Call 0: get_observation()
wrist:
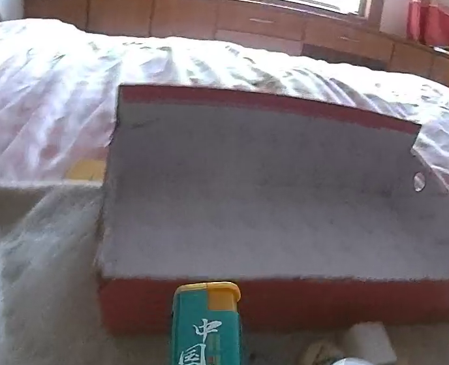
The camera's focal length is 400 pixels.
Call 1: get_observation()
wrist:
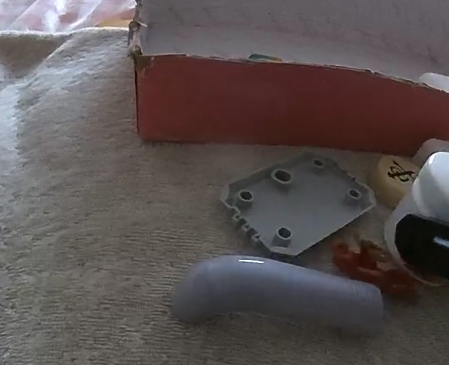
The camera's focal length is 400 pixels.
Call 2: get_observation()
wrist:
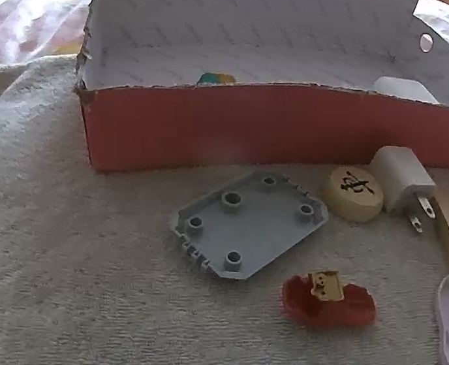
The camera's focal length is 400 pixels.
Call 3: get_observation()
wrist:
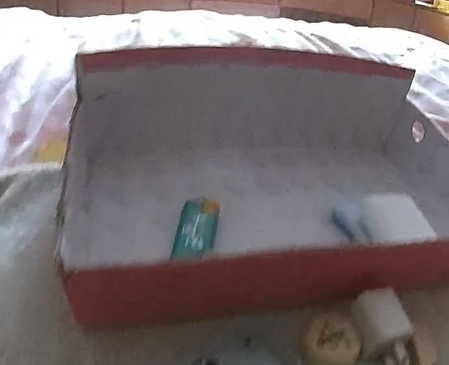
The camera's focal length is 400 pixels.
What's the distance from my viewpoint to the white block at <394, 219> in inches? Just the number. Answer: 9.2
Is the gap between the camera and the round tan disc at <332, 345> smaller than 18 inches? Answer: Yes
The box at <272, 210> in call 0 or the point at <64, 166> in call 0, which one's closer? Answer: box at <272, 210> in call 0
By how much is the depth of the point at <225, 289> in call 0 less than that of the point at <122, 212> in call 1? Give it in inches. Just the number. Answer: 1.2
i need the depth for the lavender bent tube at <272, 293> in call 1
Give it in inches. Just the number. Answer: 4.9
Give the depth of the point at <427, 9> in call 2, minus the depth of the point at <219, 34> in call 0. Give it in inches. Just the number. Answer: -69.3
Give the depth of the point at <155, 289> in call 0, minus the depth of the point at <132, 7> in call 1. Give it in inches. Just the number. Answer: -7.4
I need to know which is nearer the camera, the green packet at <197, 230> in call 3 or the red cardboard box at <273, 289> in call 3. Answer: red cardboard box
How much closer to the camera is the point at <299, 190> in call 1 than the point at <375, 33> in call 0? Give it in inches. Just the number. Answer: 87.0
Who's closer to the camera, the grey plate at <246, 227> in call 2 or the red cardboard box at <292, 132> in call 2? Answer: grey plate
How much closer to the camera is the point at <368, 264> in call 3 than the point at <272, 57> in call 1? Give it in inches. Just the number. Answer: 2.4
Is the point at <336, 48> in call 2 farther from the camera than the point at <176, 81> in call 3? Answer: Yes
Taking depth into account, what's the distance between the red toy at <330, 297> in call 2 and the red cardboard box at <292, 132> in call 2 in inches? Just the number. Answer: 3.6
